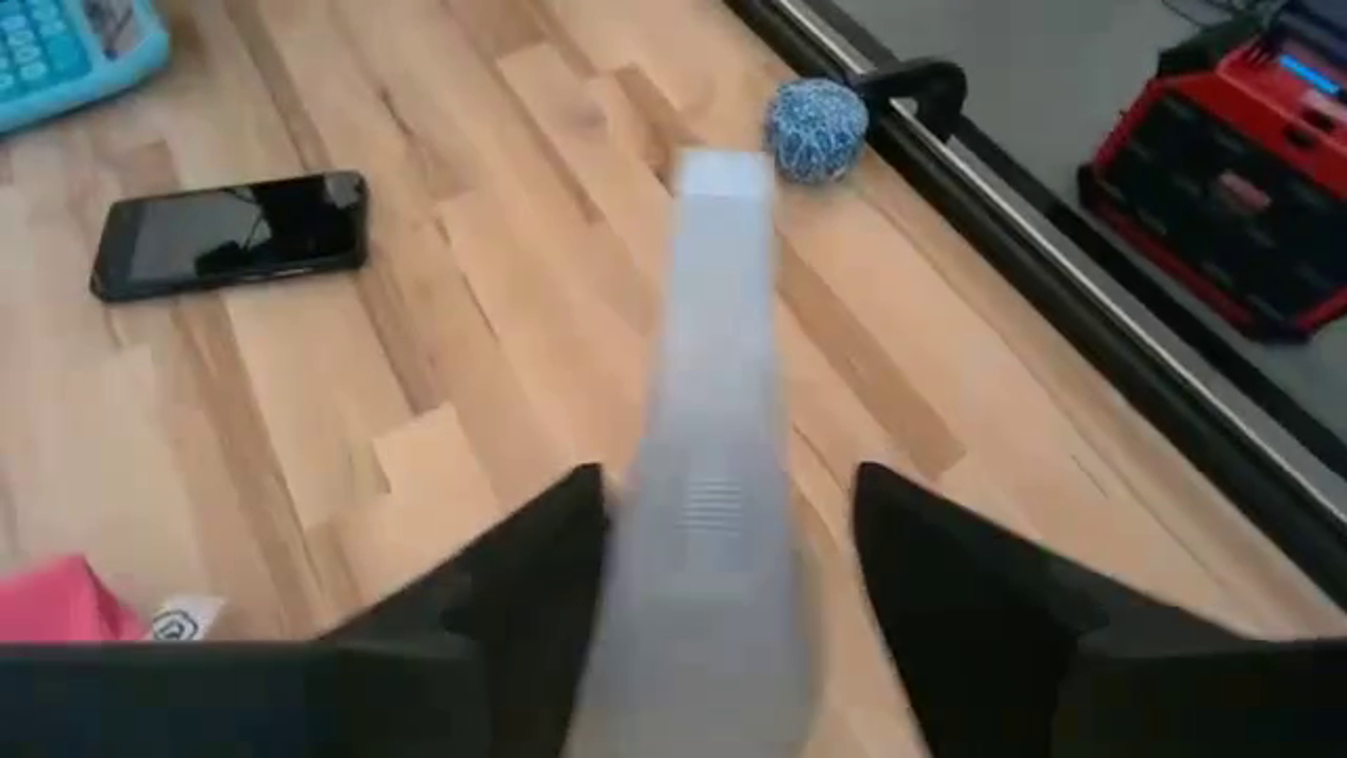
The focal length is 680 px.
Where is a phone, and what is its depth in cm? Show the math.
Position in the image: (268, 230)
Endpoints: (97, 254), (364, 219)
Apparent span = sqrt((364 - 97)**2 + (254 - 219)**2) = 269 px
Actual span ~ 15.4 cm
Distance from the camera = focal length * actual span / apparent span = 680 * 15.4 / 269 = 38.9 cm
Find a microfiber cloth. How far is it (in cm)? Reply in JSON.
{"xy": [57, 607], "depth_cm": 28.7}
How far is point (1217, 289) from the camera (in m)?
1.595
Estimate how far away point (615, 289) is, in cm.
40.2
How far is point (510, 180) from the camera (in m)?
0.440
